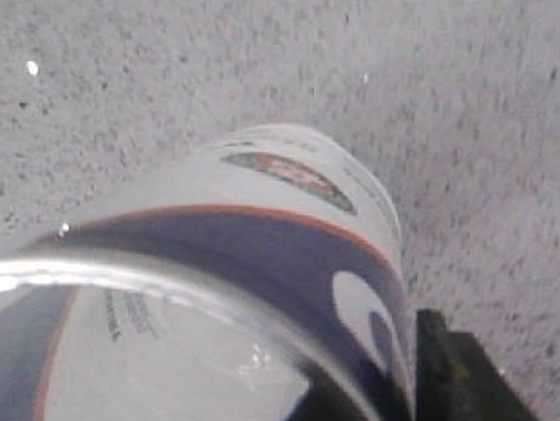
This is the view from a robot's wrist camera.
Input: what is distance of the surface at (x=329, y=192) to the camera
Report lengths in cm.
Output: about 20.1 centimeters
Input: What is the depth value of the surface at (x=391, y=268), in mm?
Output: about 183 millimeters
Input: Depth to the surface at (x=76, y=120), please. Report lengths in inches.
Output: about 14.8 inches
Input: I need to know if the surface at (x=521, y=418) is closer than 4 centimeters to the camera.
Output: no
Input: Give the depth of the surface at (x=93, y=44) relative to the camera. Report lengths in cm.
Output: about 38.6 centimeters
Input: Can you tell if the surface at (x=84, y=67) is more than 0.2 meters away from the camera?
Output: yes
